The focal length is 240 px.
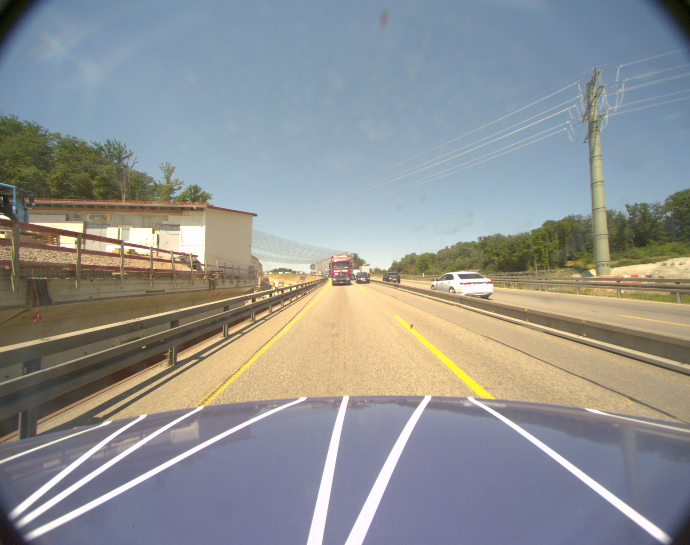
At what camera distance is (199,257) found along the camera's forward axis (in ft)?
56.6

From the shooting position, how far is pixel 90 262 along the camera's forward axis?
10756 millimetres

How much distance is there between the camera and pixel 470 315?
8.89m

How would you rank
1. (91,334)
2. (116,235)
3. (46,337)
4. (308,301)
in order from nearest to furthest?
(46,337) < (91,334) < (308,301) < (116,235)

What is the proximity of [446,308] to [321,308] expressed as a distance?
5644 mm

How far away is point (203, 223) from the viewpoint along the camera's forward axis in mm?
18096

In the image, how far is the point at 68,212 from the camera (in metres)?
17.1

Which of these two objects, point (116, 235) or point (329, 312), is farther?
point (116, 235)

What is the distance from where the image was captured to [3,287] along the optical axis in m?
6.50

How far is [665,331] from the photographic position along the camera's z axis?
5.77 m

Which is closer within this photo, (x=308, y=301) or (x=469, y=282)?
(x=469, y=282)

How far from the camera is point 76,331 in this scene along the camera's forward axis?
30.8 ft

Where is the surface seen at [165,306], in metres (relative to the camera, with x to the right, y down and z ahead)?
(-10.61, 1.84, 14.27)

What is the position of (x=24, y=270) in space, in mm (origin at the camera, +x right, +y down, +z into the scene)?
(-9078, -131, 6832)

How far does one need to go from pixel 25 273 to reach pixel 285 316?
7.57 meters

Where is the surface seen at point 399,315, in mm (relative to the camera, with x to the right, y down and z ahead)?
(2033, 1534, 9265)

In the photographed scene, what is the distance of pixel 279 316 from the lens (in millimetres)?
9875

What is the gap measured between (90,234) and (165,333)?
785 inches

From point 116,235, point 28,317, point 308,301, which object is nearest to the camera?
point 28,317

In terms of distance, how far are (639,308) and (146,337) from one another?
14.9 metres

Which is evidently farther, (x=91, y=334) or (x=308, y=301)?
(x=308, y=301)

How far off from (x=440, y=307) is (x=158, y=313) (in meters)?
15.1

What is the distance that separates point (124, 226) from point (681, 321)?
27.5 m
